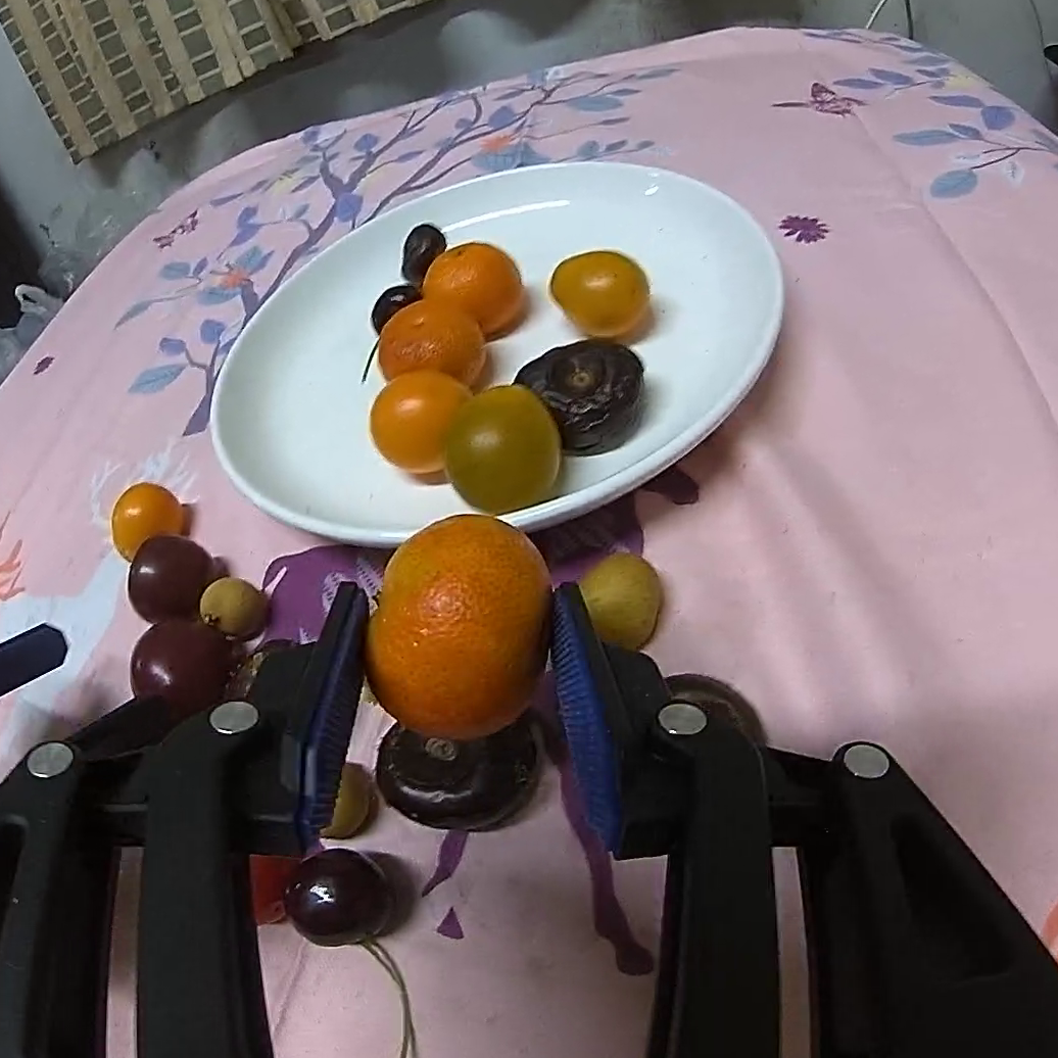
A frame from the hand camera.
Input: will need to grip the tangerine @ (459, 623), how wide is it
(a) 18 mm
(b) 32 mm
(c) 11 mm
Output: b
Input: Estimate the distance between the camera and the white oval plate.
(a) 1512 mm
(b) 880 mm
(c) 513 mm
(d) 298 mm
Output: d
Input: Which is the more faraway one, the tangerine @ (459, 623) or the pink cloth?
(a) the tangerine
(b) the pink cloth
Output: b
